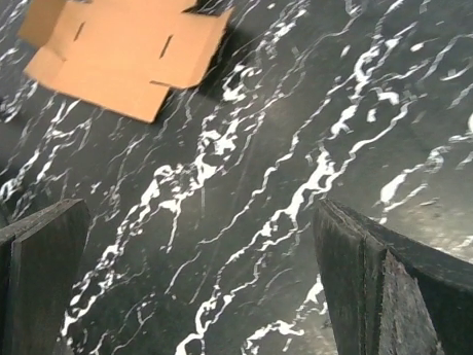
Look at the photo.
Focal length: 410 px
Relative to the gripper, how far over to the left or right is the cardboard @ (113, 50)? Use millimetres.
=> 122 mm to the left.
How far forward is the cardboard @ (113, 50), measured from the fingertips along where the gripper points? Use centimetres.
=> 36.6 cm.
